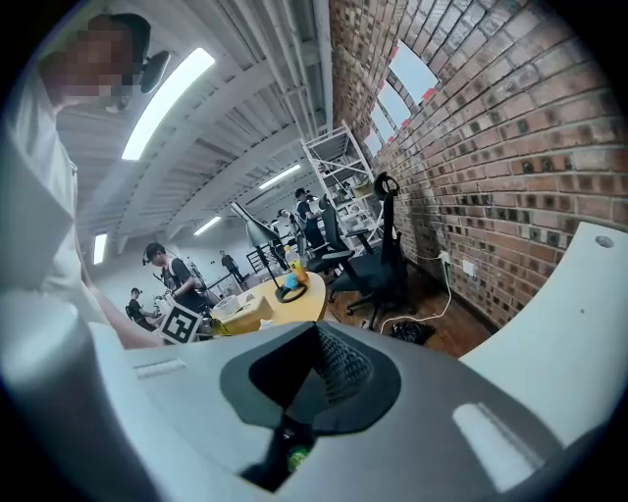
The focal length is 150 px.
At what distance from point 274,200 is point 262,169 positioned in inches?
41.06

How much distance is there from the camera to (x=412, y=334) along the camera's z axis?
801mm

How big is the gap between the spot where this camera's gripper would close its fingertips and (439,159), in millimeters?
1017

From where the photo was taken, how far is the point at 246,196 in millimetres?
4170

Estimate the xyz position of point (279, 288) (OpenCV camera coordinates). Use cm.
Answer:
(-18.8, 21.0, 75.1)

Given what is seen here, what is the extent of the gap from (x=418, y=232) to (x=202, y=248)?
211.91 inches

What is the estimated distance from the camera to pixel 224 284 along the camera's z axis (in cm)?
398.9

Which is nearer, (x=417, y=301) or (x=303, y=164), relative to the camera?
(x=417, y=301)

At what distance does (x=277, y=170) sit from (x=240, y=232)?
2.491 metres

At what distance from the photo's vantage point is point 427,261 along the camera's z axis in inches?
47.48

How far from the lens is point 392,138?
0.904 meters

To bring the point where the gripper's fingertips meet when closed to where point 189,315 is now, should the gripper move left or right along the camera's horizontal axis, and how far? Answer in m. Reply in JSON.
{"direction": "left", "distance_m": 0.205}

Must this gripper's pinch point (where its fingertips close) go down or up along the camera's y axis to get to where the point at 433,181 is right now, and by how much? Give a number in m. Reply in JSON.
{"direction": "up", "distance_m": 0.480}

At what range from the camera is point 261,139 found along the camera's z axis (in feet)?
8.874

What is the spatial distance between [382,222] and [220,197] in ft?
13.977

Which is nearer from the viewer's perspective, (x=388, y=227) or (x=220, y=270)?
(x=388, y=227)

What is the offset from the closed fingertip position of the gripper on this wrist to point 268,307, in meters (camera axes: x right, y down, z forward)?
(-0.183, 0.186, 0.457)

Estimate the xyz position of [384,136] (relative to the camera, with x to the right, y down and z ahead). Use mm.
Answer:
(588, -954, 1002)

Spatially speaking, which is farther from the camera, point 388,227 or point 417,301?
point 417,301

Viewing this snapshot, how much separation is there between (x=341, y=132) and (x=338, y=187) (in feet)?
2.484

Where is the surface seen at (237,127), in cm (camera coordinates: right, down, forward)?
(-137.7, -217.6, 201.9)

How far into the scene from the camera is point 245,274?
4644 millimetres

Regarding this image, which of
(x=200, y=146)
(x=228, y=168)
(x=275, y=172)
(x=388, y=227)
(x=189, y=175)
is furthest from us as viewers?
(x=275, y=172)

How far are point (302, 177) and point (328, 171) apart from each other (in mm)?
2729

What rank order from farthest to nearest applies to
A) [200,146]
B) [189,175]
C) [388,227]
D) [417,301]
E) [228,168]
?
[228,168], [189,175], [200,146], [417,301], [388,227]

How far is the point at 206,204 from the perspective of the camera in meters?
3.301

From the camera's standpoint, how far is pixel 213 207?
4.003 metres
